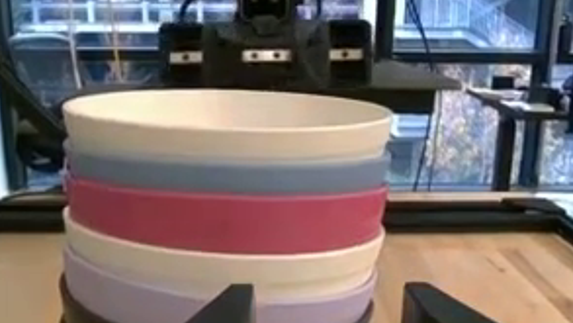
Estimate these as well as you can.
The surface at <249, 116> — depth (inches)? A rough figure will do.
The depth is 13 in.
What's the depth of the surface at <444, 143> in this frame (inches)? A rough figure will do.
About 139 in.
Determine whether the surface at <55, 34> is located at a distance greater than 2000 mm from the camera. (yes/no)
yes
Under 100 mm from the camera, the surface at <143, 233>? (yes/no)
no
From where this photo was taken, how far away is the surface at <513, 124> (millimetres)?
2820 mm.
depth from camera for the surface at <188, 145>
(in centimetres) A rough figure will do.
Looks like 22 cm.
